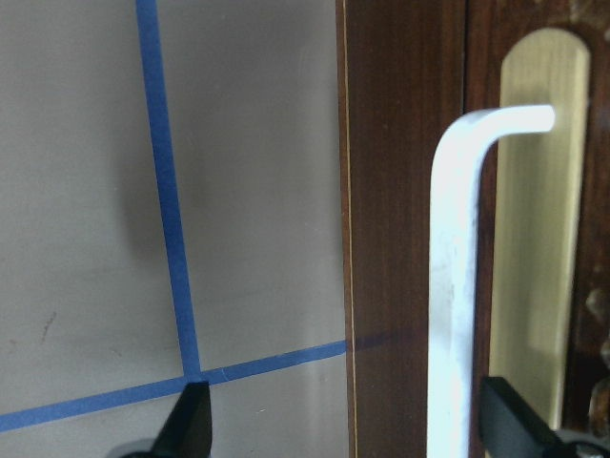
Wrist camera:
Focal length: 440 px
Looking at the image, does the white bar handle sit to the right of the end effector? yes
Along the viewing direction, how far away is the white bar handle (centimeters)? 12.1
